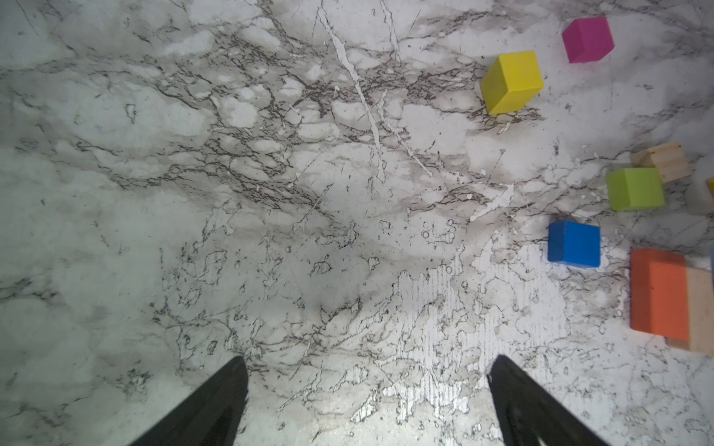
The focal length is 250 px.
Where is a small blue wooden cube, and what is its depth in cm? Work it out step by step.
Position in the image: (573, 239)
Opposite edges: (573, 265), (575, 222)
Span in the image = √((575 - 573)² + (265 - 222)²) = 43 px
Physical span ≈ 3.1 cm
Depth = focal length · physical span / span in the image = 250 · 3.1 / 43 = 18.0 cm
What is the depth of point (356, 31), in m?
0.219
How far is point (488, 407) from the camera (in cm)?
18.1
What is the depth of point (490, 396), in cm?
18.2
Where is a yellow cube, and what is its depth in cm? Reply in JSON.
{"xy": [511, 84], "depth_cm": 18.9}
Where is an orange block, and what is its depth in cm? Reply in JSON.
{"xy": [658, 274], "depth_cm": 19.0}
